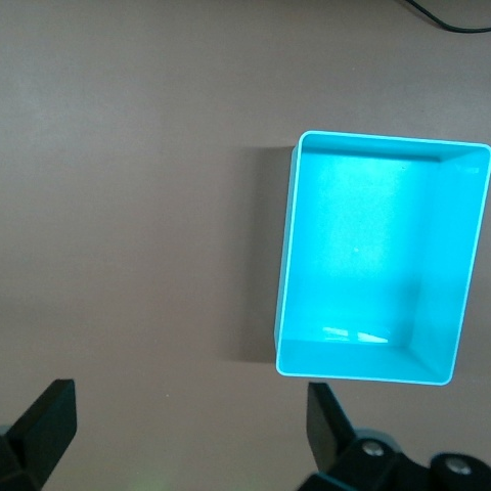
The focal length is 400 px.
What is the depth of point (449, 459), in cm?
9.9
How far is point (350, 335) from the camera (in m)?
0.639
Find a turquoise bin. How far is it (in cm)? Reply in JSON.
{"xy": [386, 209], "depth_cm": 60.2}
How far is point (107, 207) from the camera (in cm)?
60.0
